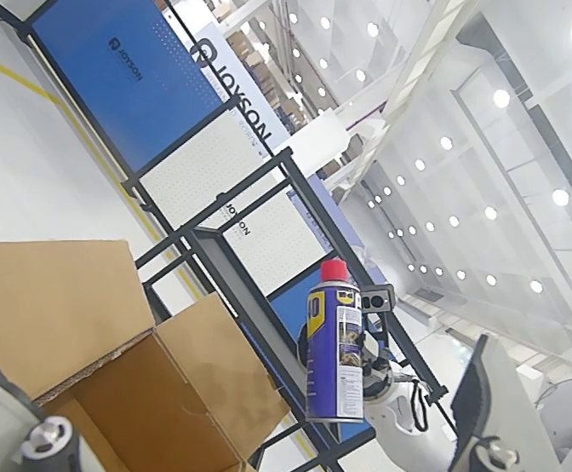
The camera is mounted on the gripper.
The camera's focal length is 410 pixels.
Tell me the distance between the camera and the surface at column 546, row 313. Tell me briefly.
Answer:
Depth: 641 cm.
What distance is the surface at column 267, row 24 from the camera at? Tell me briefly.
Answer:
The surface at column 267, row 24 sits about 657 cm away.
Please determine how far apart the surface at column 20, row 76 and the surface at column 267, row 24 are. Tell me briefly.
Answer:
Estimated: 446 cm.
